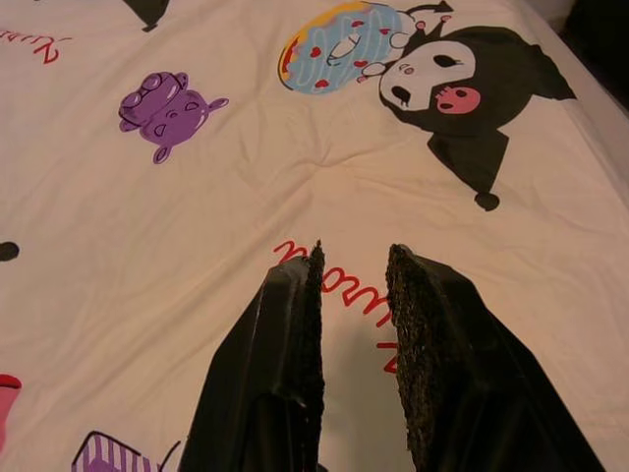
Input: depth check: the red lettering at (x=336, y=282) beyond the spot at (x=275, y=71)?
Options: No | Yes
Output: No
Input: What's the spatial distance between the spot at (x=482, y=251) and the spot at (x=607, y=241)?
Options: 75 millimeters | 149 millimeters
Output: 75 millimeters
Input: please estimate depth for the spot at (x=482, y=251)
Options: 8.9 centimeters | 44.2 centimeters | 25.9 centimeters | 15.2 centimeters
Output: 25.9 centimeters
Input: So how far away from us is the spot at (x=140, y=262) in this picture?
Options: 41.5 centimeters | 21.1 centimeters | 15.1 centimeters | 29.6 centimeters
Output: 29.6 centimeters
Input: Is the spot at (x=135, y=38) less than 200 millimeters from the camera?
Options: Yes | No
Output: No
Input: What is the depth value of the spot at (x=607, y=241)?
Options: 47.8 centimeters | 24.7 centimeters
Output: 24.7 centimeters
